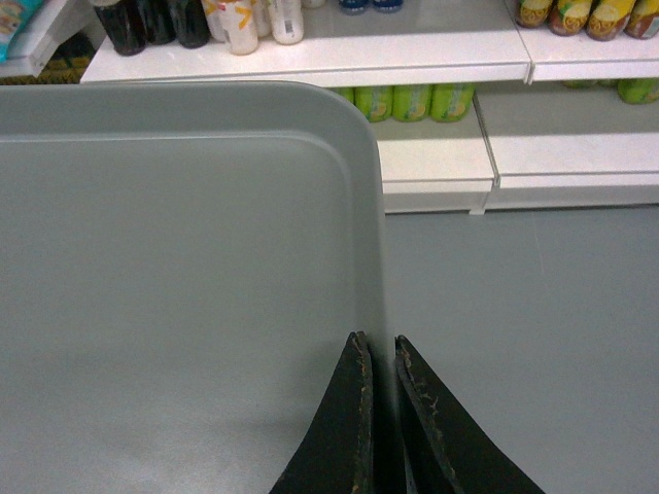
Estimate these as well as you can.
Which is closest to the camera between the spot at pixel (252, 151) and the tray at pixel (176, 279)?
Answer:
The tray at pixel (176, 279) sits closer.
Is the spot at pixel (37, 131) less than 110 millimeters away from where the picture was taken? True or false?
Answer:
false
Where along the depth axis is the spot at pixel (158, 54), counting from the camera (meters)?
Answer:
It's roughly 0.850 meters from the lens.
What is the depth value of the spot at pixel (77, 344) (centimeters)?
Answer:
I'd say 10.9 centimeters.
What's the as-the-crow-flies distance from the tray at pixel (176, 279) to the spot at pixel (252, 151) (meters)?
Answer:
0.054 meters or so.
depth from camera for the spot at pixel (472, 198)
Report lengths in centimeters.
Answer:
Approximately 104.5 centimeters.
